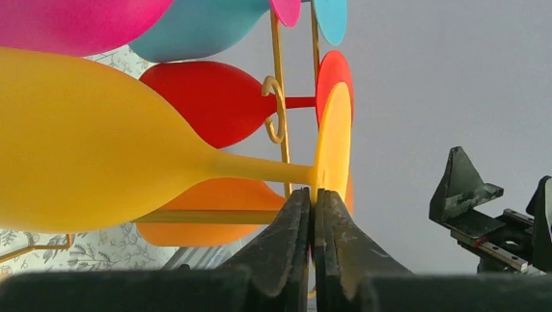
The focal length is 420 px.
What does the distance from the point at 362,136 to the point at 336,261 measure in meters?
0.71

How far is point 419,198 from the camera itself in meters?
0.79

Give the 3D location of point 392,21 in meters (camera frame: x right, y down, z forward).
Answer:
(0.197, -0.228, 0.678)

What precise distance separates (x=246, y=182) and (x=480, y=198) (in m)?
0.25

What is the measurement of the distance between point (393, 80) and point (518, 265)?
43.4cm

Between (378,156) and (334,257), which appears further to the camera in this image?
(378,156)

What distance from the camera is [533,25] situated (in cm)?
61.0

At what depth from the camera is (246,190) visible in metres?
0.34

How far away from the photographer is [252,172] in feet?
0.43

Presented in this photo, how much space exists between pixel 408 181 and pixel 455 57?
0.819 ft

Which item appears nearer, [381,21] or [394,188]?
[381,21]

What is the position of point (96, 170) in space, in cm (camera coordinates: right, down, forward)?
(-5.4, 0.4, 13.4)

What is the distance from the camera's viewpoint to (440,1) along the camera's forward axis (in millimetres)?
641

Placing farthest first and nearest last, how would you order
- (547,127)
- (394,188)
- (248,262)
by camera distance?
(394,188) → (547,127) → (248,262)

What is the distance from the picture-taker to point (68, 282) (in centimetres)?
3.5

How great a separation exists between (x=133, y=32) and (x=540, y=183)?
32.0cm

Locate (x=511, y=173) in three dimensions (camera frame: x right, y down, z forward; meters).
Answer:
(0.430, 0.033, 0.711)

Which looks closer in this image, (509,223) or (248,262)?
(248,262)

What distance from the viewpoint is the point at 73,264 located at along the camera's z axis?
1.725 feet

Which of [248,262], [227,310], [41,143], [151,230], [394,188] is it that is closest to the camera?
[227,310]

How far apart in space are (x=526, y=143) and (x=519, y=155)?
0.02m

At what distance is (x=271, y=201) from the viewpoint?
335 millimetres

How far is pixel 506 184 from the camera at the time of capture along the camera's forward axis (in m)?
0.72
